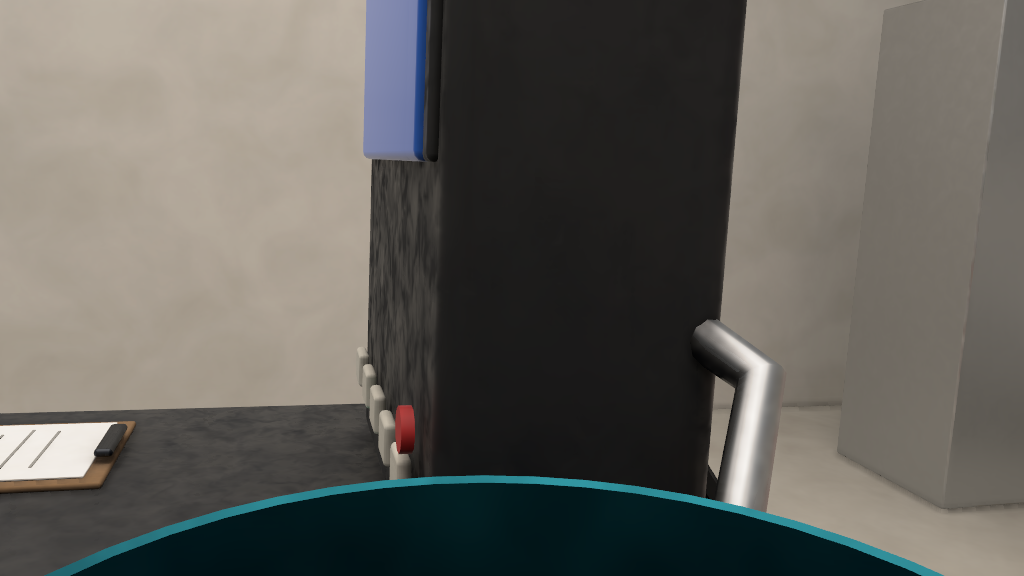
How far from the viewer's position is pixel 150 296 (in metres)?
3.37

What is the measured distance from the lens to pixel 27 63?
3.13 metres

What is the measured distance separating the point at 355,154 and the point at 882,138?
2.10m

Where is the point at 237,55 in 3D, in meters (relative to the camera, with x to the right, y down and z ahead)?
(-1.082, -0.916, 3.313)

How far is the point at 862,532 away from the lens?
274.3 cm

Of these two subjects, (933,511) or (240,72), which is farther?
(240,72)

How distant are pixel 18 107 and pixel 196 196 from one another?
2.288ft

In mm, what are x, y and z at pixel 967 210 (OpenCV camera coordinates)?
(1551, -264, 2863)

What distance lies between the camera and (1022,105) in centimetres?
279.4

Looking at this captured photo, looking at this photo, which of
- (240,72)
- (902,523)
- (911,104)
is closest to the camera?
(902,523)

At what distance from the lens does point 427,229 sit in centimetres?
63.1

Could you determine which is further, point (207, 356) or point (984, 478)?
point (207, 356)

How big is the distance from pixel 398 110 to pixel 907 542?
259.2cm

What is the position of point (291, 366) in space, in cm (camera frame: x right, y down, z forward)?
(-93.1, 33.2, 355.1)

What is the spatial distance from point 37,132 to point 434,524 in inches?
129.75

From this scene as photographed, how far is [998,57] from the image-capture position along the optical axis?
9.009ft

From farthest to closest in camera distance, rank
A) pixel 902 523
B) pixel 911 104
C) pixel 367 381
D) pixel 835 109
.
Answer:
pixel 835 109 → pixel 911 104 → pixel 902 523 → pixel 367 381

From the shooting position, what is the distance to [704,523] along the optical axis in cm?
46.3

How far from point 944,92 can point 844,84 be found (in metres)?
1.09

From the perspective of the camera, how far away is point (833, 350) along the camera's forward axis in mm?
4227

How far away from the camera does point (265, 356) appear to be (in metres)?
3.52

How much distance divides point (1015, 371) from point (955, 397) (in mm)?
254

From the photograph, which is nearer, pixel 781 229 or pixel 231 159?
pixel 231 159
